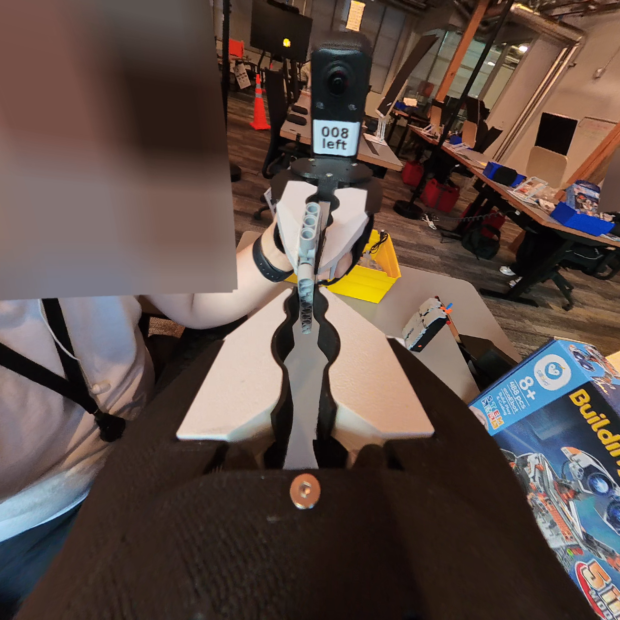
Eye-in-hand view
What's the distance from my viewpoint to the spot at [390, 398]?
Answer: 0.07 m
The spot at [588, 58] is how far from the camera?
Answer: 4.62 m
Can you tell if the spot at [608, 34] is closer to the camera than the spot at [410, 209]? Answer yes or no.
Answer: no
